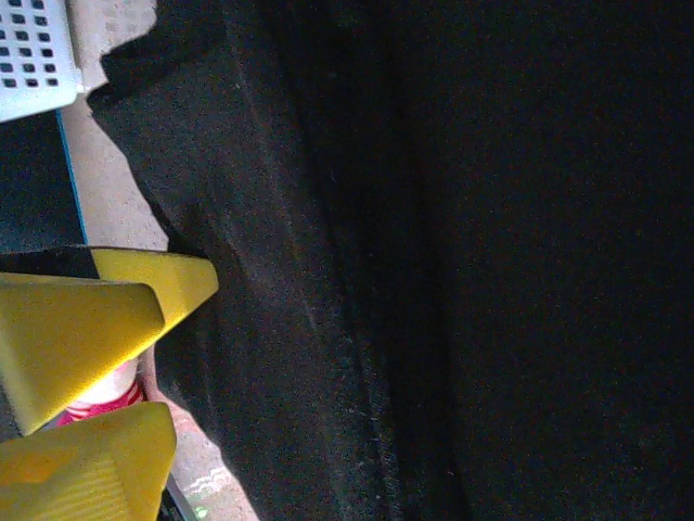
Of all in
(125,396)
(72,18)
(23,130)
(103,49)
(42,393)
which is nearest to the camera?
(42,393)

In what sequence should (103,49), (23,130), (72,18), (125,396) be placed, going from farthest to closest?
(23,130)
(125,396)
(72,18)
(103,49)

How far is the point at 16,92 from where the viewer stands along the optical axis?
308 mm

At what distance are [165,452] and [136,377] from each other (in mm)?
355

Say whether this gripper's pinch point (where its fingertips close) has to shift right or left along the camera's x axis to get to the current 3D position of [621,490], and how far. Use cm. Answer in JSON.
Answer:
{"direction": "right", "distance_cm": 4.1}

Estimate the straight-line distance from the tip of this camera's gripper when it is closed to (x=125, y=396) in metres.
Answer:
0.38

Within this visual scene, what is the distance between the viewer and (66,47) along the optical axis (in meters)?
0.32

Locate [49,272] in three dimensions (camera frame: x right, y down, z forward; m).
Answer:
(-0.139, 0.004, 0.195)

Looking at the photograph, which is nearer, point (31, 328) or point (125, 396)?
point (31, 328)

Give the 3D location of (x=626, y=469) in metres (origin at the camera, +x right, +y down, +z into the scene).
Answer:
(0.043, 0.032, 0.065)

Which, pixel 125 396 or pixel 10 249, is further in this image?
pixel 10 249

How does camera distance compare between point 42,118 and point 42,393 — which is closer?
point 42,393

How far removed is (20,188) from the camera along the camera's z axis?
1.740ft

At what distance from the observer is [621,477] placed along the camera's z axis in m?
0.07

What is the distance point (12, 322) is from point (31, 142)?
1.854 feet

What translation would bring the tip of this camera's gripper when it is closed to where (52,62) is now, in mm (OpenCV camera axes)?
(-225, -188, 225)

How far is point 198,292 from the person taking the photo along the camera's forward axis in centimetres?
20.9

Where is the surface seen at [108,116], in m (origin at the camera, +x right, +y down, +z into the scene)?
(-0.096, -0.059, 0.168)

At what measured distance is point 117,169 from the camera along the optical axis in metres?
0.33

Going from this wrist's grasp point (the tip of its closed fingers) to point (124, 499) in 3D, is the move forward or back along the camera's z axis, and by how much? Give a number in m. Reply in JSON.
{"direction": "back", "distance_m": 0.020}

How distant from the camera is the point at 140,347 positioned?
0.367ft

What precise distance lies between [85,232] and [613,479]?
0.59 m

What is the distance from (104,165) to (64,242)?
0.958 ft

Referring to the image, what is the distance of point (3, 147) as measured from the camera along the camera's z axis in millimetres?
508

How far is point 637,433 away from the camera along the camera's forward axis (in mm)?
69

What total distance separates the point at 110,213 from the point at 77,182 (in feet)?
0.46
